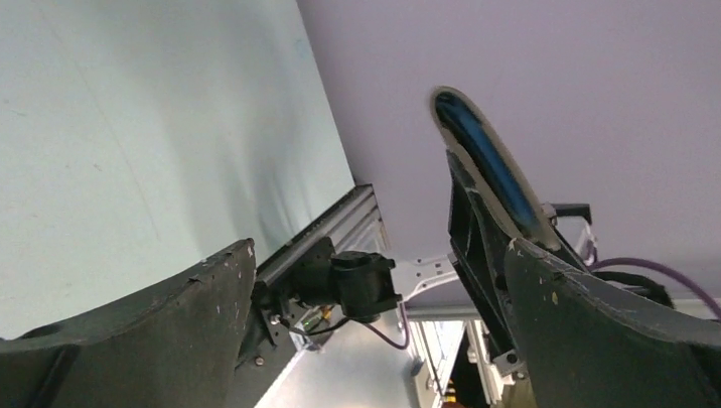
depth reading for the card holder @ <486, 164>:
7 inches.
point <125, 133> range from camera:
17 inches.
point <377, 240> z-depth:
35 inches.
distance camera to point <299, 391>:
24 inches.
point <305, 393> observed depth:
25 inches.
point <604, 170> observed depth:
28 inches.
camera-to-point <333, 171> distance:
31 inches.
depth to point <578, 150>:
28 inches.
